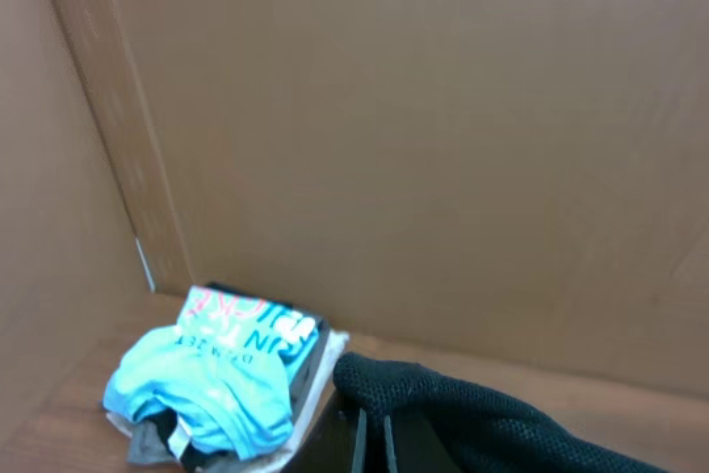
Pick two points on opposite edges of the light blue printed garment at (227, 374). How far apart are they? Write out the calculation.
Actual span ~ 22.5 cm
Endpoints: (131, 348), (287, 390)
Span in the image = sqrt((287 - 131)**2 + (390 - 348)**2) = 162 px
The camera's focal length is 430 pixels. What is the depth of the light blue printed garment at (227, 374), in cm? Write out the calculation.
Distance = focal length * actual span / span in the image = 430 * 22.5 / 162 = 59.7 cm
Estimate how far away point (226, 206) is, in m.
0.708
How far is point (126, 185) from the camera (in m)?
0.724
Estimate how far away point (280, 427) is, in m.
0.557
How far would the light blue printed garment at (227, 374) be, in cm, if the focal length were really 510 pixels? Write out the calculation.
Distance = focal length * actual span / span in the image = 510 * 22.5 / 162 = 70.8 cm
